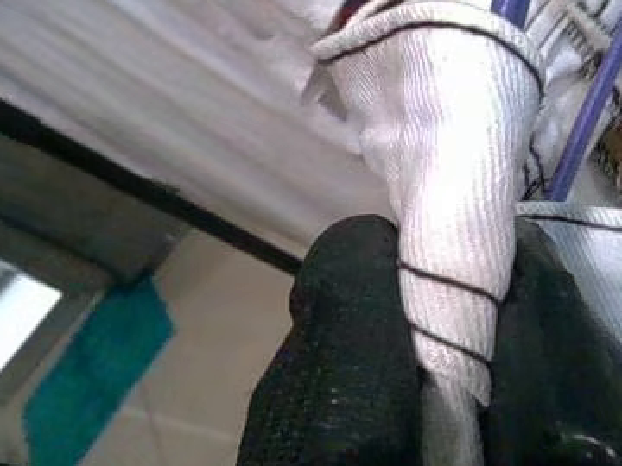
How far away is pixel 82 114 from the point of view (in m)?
0.650

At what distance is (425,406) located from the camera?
65 millimetres

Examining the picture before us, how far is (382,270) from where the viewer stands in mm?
71

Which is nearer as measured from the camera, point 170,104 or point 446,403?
point 446,403

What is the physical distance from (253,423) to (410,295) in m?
0.019

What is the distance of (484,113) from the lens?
71 mm

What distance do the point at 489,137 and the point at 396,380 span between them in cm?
2.7

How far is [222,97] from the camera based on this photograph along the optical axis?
23.68 inches

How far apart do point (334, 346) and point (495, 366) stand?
1.6 cm

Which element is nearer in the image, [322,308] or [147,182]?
[322,308]

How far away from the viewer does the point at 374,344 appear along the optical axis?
0.063 metres

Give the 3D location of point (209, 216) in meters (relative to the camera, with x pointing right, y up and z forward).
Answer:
(-0.099, 0.017, 0.708)

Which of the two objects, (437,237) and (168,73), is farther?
(168,73)

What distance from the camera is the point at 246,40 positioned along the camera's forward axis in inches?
21.19

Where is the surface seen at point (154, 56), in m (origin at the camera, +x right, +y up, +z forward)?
(-0.125, 0.143, 0.571)

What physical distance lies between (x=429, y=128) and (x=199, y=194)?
0.663 metres

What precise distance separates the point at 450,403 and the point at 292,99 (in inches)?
21.04

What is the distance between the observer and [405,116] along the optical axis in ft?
0.254

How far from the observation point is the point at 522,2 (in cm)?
8.2

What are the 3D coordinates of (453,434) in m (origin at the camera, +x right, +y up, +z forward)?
(0.013, -0.019, 0.065)
